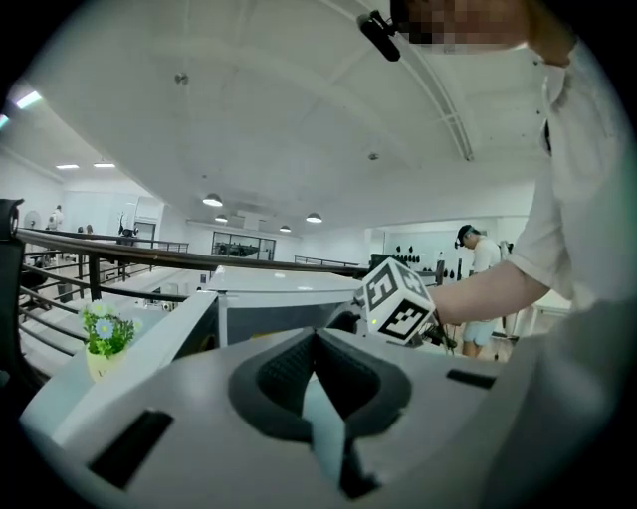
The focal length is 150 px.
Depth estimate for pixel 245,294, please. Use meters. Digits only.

0.2

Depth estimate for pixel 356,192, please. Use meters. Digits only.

4.5

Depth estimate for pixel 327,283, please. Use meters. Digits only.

0.4

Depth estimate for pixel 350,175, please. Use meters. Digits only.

3.9

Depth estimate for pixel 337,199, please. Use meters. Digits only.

5.2

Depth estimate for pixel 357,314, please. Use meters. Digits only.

0.2

